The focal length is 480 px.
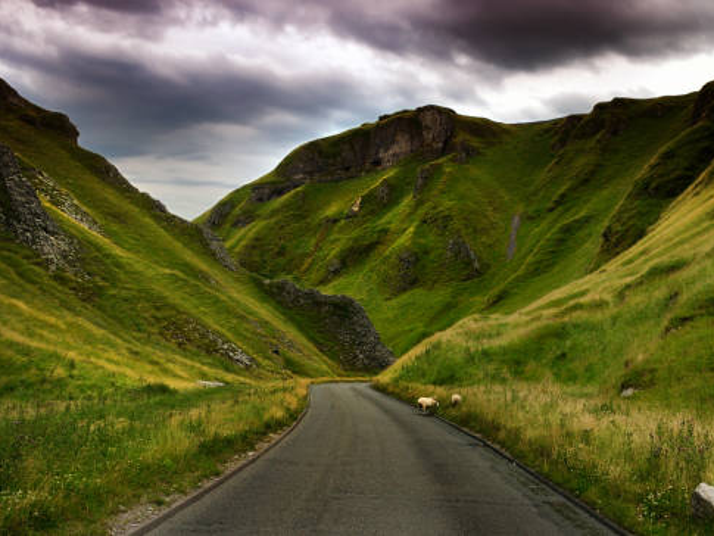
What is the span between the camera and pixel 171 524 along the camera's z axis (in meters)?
7.85

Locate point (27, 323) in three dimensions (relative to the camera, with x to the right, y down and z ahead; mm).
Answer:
(-23051, 3872, 34413)

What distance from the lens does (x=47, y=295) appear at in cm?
4237

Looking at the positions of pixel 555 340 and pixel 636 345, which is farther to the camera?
pixel 555 340

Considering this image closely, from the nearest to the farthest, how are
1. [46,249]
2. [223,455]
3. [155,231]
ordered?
1. [223,455]
2. [46,249]
3. [155,231]

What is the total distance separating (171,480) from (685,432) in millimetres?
12968

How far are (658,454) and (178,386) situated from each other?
3094cm

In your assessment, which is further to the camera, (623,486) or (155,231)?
(155,231)

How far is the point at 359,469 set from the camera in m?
12.3

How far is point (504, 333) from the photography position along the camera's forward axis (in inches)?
1741

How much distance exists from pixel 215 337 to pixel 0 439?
44.9 m

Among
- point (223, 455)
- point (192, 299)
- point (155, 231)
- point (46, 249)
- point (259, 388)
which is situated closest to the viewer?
point (223, 455)

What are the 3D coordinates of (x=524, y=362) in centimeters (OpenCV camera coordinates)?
(1305, 736, 3628)

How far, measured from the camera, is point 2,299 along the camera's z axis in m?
35.5

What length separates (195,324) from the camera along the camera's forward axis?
54.6 meters

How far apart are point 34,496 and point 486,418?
16.1 meters

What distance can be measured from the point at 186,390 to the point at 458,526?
86.6 ft

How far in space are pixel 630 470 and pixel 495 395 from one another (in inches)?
542

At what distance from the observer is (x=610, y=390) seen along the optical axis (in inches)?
1022

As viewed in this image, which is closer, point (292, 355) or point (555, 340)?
point (555, 340)

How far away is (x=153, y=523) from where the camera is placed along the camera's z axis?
781cm

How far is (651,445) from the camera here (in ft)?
36.6

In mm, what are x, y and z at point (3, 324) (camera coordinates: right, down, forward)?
(-23043, 3709, 32176)
